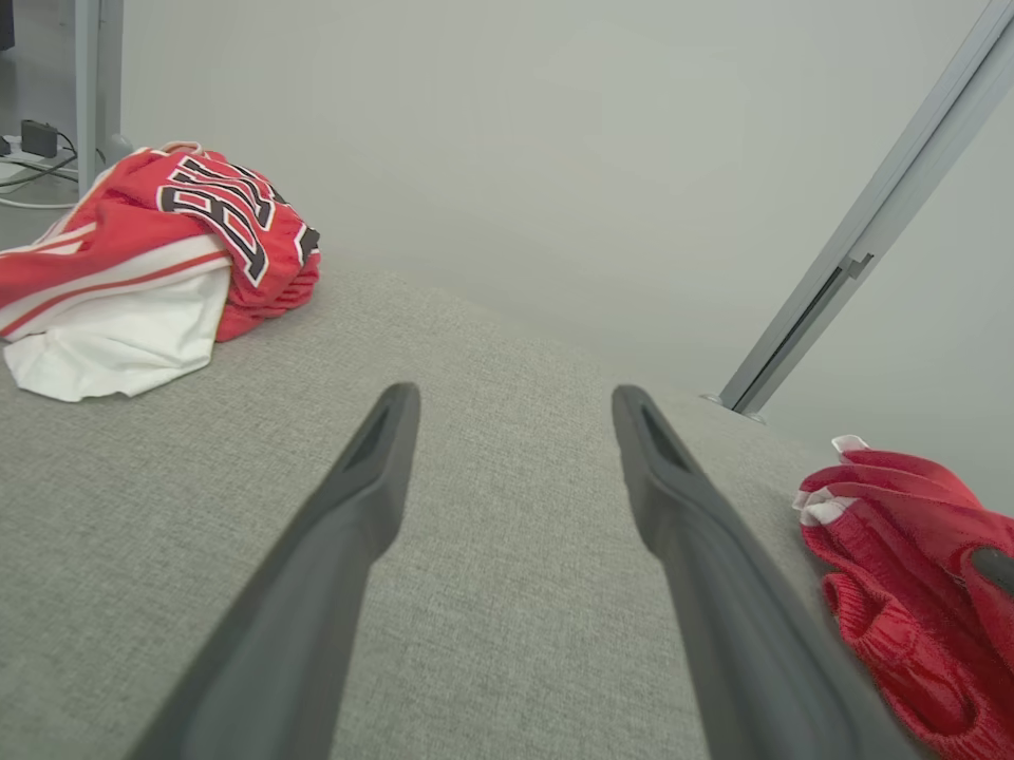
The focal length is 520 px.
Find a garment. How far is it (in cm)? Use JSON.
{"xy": [184, 217], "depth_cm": 25.3}
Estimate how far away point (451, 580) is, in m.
0.21
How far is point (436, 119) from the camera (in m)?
0.67
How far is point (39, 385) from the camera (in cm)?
21.5
